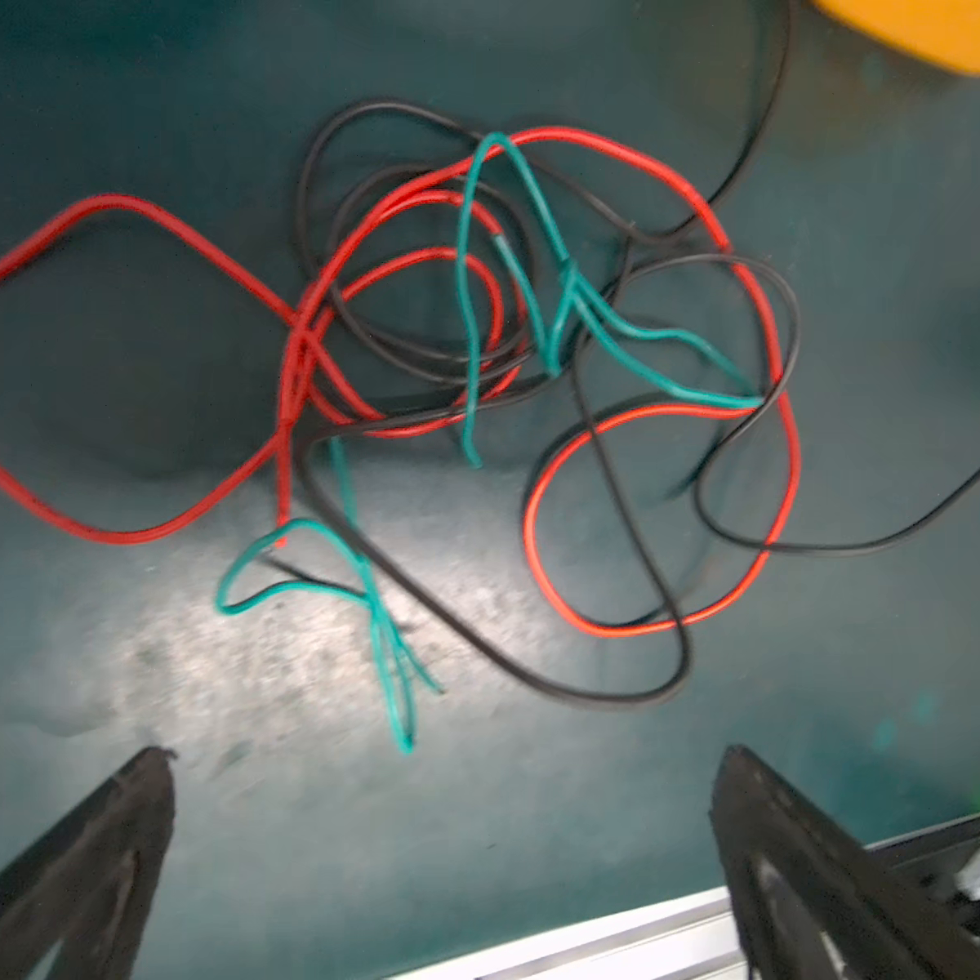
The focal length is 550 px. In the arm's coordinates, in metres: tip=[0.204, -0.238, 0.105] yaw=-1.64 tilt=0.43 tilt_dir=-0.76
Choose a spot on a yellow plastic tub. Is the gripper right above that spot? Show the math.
Yellow plastic tub: pixel (968, 35)
Where the gripper would land: (350, 590)
Error right in the image: about 0.225 m
Error up in the image: about 0.182 m
Image right, in the arm's axes = (cos(yaw), sin(yaw)) = (cos(-1.64), sin(-1.64)) = (-0.069, -0.998)
Image up, in the arm's axes = (-sin(yaw), cos(yaw)) = (0.998, -0.069)
Move = error right * image right + error up * image up = 0.225 * (-0.069, -0.998) + 0.182 * (0.998, -0.069) = (0.166, -0.237) m
Goal = tip + move = (0.204, -0.238) + (0.166, -0.237) = (0.370, -0.475) m
Length of the move = sqrt(0.166^2 + (-0.237)^2) = 0.289 m
Lined up (within 0.02 m)? 0.289 >= 0.02, so no
